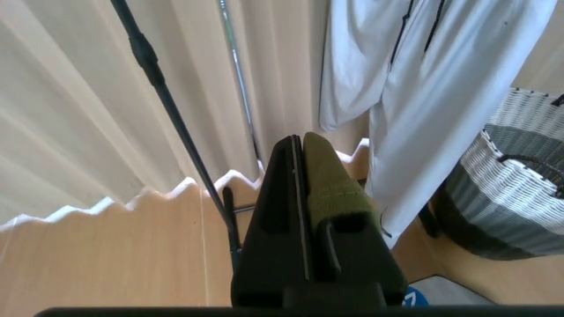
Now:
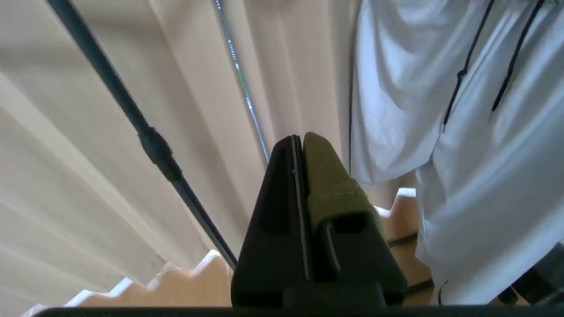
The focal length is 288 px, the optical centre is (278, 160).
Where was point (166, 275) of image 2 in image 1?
[145, 197]
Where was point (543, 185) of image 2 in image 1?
[451, 114]
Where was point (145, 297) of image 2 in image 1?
[124, 216]
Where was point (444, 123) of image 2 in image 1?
[391, 63]
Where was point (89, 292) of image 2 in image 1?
[71, 208]
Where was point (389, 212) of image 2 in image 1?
[351, 158]
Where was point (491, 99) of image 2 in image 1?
[424, 40]
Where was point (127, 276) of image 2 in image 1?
[109, 194]
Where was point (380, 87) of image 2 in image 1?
[346, 30]
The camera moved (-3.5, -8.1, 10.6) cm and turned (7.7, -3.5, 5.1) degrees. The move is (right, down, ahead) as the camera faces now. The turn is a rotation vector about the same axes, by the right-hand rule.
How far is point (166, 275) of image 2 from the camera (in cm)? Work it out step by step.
Match in image 1: (145, 197)
Lens distortion: small
Without the rotation = (145, 197) rotated by (-7.7, 3.5, -5.1) degrees = (168, 247)
Shift in y = 247 - 275 = -28 px
Pixels from centre = 247 - 160 = 87 px
Depth = (focal length * move down - pixels from centre * move ahead) / shift = (288 * (-8.1) - 87 * 10.6) / (-28) = (-2332.8 - 922.2) / (-28) = -3255 / (-28) = 116.2 cm
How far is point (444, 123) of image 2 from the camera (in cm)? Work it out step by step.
Match in image 1: (391, 63)
Lens distortion: small
Without the rotation = (391, 63) rotated by (-7.7, 3.5, -5.1) degrees = (400, 92)
Shift in x = 400 - 444 = -44 px
Pixels from centre = 400 - 278 = 122 px
Depth = (focal length * move right - pixels from centre * move ahead) / shift = (288 * (-3.5) - 122 * 10.6) / (-44) = (-1008 - 1293.2) / (-44) = -2301.2 / (-44) = 52.3 cm
